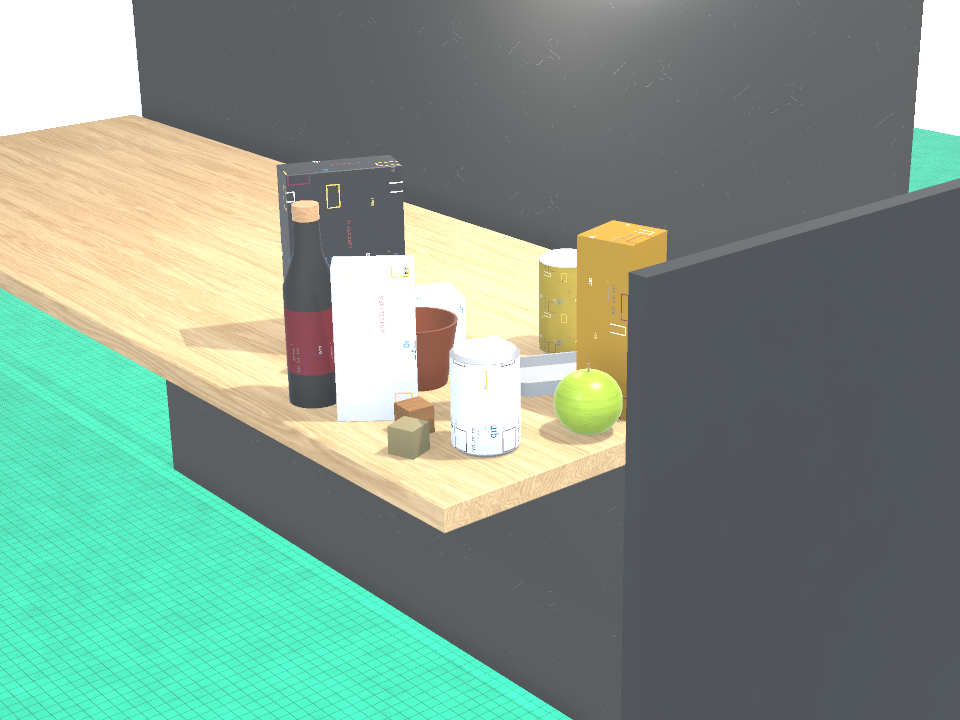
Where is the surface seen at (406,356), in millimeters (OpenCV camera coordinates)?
(-80, -4, 1788)

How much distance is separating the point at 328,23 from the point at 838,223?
1524mm

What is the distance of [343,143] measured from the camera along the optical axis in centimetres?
281.9

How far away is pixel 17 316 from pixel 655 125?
2890 mm

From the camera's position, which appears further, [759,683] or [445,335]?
[445,335]

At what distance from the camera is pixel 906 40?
1.873 metres

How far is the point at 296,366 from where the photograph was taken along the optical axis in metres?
1.840

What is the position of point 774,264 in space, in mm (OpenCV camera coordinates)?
(250, -81, 1387)

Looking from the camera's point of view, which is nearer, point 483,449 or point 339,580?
point 483,449

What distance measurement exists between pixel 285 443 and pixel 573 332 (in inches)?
15.08

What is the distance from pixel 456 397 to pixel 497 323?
1.371 feet

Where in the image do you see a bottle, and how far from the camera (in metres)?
(309, 314), 1.813 metres

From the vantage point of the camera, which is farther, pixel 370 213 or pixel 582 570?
pixel 582 570

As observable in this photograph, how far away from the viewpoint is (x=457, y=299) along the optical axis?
1955mm

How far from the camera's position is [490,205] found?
8.342 ft

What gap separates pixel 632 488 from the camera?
1.363 metres

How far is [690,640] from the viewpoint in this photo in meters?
1.452

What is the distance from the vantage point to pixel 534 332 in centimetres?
207.9
